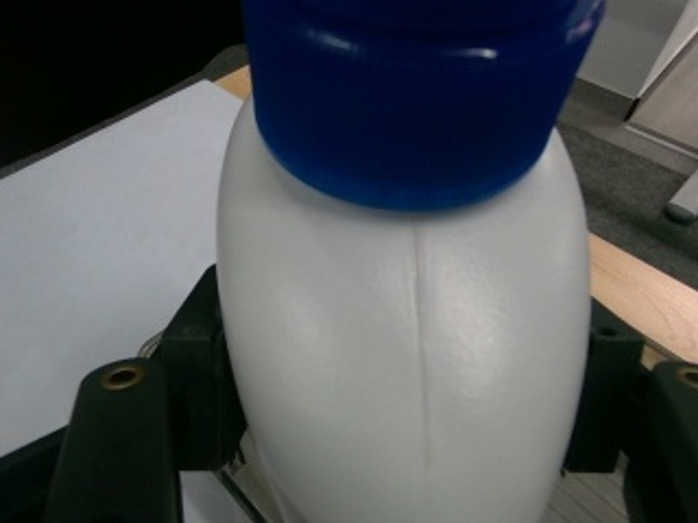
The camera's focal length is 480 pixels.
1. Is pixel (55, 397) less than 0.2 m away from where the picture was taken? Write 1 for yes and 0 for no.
0
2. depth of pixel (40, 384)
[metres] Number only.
0.257
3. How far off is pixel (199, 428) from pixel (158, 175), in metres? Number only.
0.328
